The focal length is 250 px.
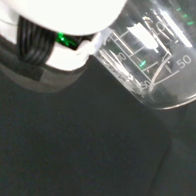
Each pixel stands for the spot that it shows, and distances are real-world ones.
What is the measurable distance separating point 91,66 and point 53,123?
0.243 ft

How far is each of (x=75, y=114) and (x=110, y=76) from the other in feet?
0.20

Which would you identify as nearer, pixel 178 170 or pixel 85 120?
pixel 85 120

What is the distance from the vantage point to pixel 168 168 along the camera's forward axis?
310 mm

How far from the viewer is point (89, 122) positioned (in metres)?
0.26

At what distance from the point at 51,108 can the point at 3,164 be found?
0.06 m

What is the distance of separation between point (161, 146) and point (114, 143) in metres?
0.07

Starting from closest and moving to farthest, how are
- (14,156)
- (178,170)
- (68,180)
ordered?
(14,156) → (68,180) → (178,170)

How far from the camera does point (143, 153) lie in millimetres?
293

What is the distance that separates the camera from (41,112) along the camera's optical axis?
238mm

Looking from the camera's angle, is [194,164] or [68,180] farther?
[194,164]

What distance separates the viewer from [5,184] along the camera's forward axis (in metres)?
0.22

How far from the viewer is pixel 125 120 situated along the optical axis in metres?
0.28

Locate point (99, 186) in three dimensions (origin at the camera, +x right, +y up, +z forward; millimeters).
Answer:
(2, -93, 261)

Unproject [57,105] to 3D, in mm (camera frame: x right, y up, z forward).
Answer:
(-40, -7, 246)

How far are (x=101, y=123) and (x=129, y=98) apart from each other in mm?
48

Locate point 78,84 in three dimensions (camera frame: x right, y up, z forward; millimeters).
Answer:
(-20, 14, 259)

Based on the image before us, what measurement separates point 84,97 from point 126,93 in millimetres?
54

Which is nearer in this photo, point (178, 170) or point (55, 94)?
point (55, 94)

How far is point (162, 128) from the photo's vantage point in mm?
311

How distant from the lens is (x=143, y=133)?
0.30 metres

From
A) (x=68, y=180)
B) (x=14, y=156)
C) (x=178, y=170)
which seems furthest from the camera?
(x=178, y=170)

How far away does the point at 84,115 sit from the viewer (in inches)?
10.23
